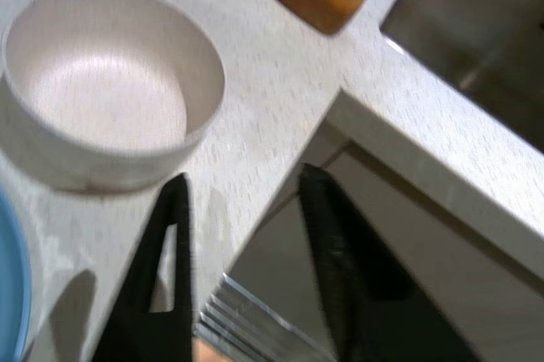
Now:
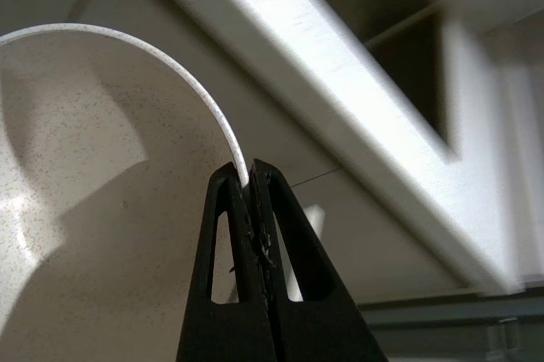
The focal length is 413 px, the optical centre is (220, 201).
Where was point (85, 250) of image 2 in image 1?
out of view
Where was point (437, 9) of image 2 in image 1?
out of view
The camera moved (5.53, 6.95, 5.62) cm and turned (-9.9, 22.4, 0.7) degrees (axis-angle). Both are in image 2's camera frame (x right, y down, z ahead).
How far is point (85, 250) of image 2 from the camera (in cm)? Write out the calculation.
Same point in image 1: out of view, so can't triangulate
Estimated depth ≈ 18.5 cm
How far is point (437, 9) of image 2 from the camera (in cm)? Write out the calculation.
Same point in image 1: out of view, so can't triangulate
Estimated depth ≈ 75.8 cm
